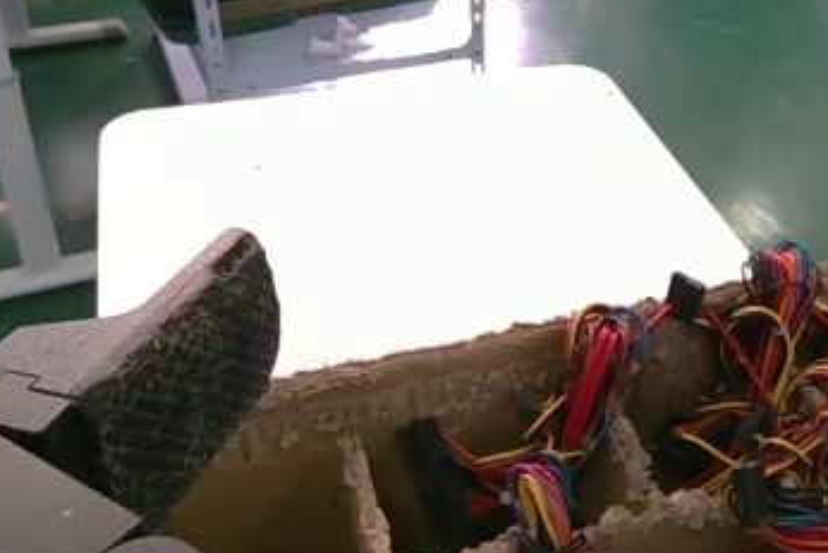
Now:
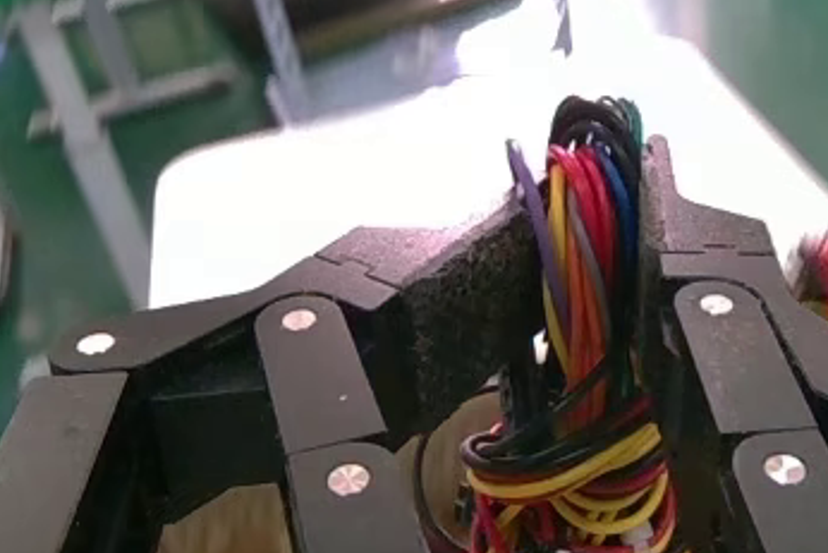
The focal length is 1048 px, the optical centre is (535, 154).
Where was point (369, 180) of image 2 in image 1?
[309, 155]
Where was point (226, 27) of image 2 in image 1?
out of view
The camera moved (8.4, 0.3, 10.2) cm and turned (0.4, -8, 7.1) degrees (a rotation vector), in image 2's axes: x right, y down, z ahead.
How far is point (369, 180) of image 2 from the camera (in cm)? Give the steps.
Same point in image 1: (309, 155)
Lens distortion: small
With the camera's turn undone = (309, 155) rotated by (-0.4, 8, -7.1) degrees = (460, 181)
Parallax in x = 460 − 369 = 91 px
Pixels from centre = 460 − 535 = -75 px
Depth = (focal length × move right − pixels from centre × move ahead) / parallax = (1048 × 8.4 − (-75) × 10.2) / 91 = (8803.2 − (-765)) / 91 = 9568.2 / 91 = 105.1 cm
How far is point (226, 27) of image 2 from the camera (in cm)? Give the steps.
Same point in image 1: out of view, so can't triangulate
Depth by eye ≈ 190.4 cm
